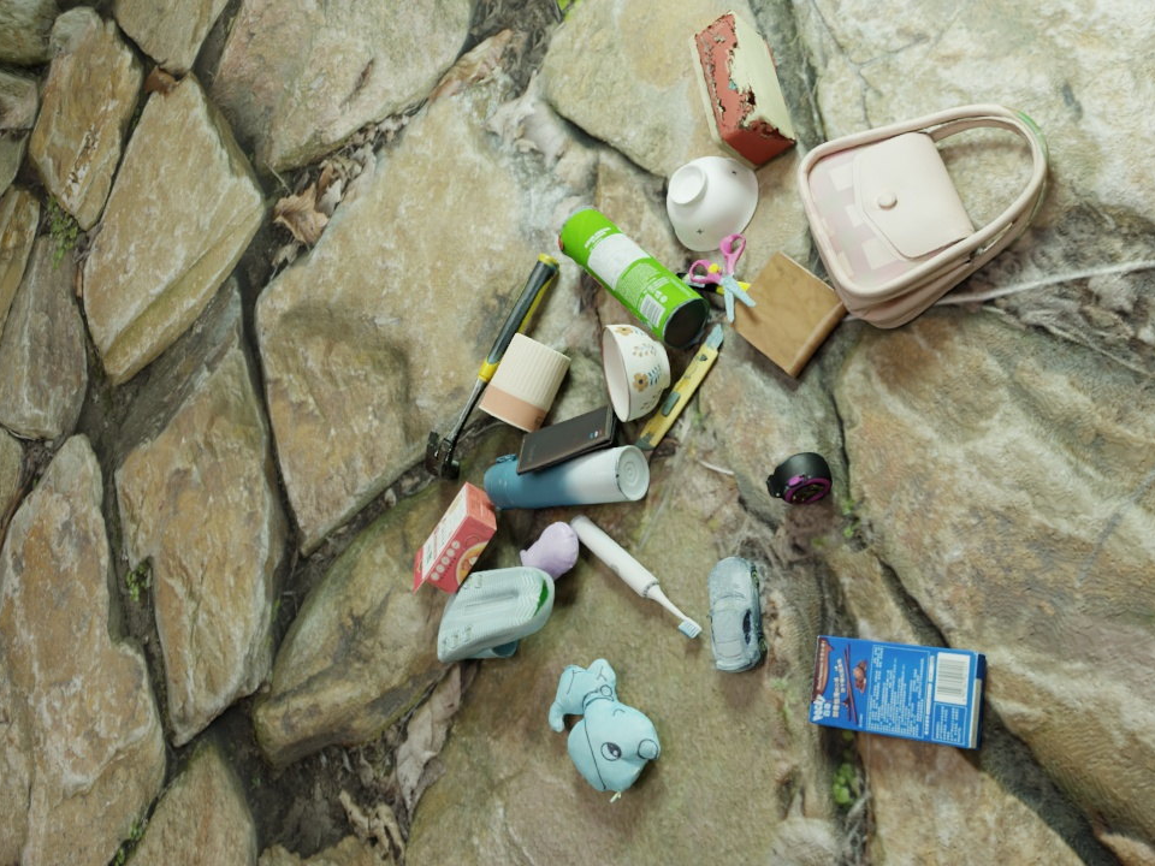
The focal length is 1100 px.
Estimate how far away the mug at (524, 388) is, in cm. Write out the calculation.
Edges: (543, 344), (505, 423)
Actual size parallel to the image plane ≈ 11.2 cm
Apparent size = √((543 - 505)² + (423 - 344)²) = 88 px
Depth = focal length · actual size / apparent size = 1100 · 11.2 / 88 = 140.0 cm
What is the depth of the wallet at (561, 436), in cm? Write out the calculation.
Edges: (518, 457), (617, 422)
Actual size parallel to the image plane ≈ 12.5 cm
Apparent size = √((617 - 518)² + (457 - 422)²) = 105 px
Depth = focal length · actual size / apparent size = 1100 · 12.5 / 105 = 131.0 cm
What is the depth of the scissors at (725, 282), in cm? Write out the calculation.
Edges: (686, 283), (743, 236)
Actual size parallel to the image plane ≈ 8.3 cm
Apparent size = √((743 - 686)² + (283 - 236)²) = 74 px
Depth = focal length · actual size / apparent size = 1100 · 8.3 / 74 = 123.4 cm
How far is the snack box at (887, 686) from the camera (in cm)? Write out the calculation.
Edges: (813, 681), (980, 700)
Actual size parallel to the image plane ≈ 15.5 cm
Apparent size = √((980 - 813)² + (700 - 681)²) = 168 px
Depth = focal length · actual size / apparent size = 1100 · 15.5 / 168 = 101.5 cm
